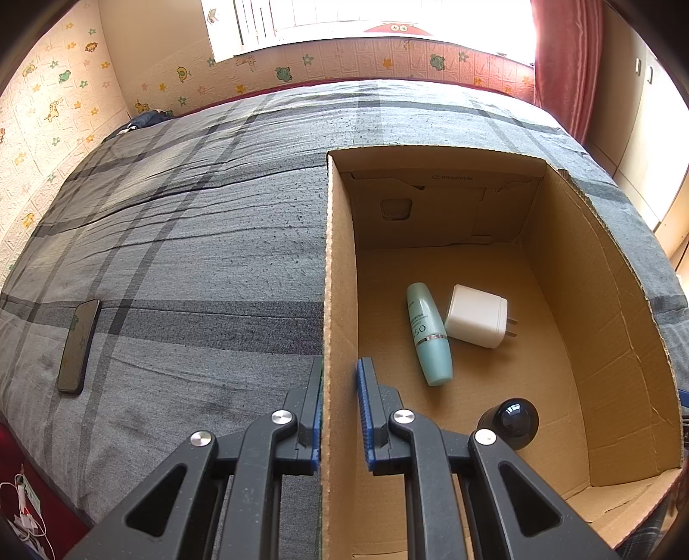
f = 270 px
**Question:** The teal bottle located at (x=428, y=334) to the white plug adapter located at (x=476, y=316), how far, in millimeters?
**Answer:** 42 mm

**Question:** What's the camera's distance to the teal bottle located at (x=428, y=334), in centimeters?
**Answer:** 19.0 cm

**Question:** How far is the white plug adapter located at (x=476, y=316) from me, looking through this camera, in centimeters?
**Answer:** 18.7 cm

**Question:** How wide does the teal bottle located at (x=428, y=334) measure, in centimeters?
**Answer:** 2.6 cm

